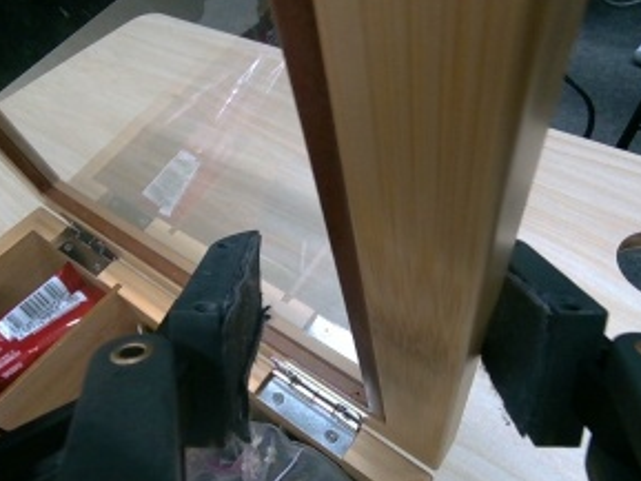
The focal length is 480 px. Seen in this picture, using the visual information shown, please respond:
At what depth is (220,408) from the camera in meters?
0.073

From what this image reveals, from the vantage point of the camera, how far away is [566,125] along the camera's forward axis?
1.238 meters

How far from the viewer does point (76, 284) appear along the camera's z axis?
0.239 metres

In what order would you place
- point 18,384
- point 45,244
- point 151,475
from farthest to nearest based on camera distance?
point 45,244, point 18,384, point 151,475

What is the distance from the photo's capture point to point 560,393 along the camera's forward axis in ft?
0.242

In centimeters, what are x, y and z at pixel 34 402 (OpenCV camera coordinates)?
(-11.9, 6.7, 20.0)

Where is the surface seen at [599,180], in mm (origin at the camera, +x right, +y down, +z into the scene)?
(183, -39, 313)

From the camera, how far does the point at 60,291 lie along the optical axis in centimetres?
23.4

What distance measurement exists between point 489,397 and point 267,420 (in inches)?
4.62

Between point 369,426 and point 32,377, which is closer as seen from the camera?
point 369,426

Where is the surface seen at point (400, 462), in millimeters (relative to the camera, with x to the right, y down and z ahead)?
(26, 72, 156)

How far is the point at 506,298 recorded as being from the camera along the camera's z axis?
82 millimetres

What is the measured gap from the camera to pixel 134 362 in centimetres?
6.4

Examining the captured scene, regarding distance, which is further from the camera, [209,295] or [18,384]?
[18,384]

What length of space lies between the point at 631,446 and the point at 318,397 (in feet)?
0.392

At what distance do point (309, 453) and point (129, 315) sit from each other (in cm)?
10.6

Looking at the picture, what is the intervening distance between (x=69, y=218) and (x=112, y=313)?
0.061m

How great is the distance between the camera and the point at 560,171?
1.056ft

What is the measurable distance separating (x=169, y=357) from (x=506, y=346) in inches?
2.18

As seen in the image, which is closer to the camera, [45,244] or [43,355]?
[43,355]

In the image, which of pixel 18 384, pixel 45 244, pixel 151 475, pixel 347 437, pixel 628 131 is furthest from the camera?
pixel 628 131

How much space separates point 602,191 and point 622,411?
28.9cm

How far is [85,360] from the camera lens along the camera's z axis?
0.695 feet
